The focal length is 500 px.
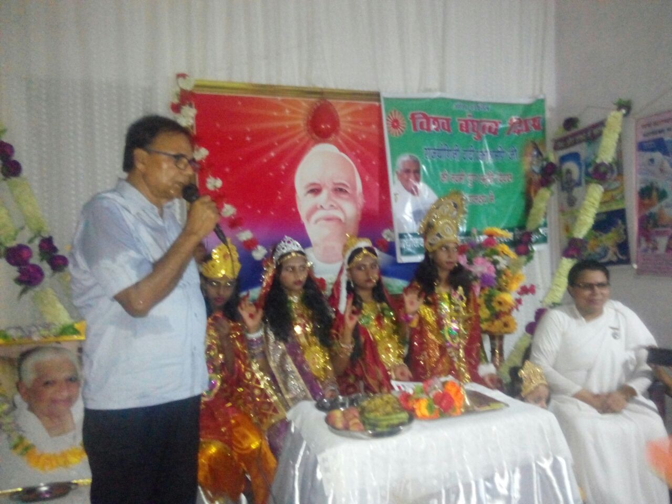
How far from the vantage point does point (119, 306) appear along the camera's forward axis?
5.22 feet

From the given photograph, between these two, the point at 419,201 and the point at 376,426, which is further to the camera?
the point at 419,201

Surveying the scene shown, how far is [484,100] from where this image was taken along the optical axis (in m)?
4.29

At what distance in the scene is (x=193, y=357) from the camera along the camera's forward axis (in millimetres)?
1741

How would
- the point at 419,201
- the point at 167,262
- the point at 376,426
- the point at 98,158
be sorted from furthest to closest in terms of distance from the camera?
the point at 419,201, the point at 98,158, the point at 376,426, the point at 167,262

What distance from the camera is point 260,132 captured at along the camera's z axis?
12.1 ft

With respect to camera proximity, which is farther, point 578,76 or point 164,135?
point 578,76

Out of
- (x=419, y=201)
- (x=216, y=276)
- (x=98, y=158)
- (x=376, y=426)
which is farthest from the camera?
(x=419, y=201)

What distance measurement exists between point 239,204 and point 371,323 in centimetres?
134

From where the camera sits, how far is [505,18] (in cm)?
440

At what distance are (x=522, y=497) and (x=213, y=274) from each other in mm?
1839

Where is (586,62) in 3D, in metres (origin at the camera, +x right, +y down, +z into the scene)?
(2.10, -1.59, 4.21)

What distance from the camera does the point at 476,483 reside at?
1.88 meters

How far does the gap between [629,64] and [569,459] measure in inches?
124

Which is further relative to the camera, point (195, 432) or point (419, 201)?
point (419, 201)

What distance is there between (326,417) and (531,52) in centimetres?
393

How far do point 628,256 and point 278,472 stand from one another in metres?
3.07

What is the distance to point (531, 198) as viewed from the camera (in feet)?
14.5

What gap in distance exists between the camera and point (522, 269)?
14.5 ft

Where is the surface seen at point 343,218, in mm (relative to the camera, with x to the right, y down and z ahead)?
(59, -264, 3918)

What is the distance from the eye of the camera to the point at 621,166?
3793mm

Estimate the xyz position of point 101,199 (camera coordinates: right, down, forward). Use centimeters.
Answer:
(-76, -17, 162)

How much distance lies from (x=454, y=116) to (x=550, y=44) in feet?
4.03
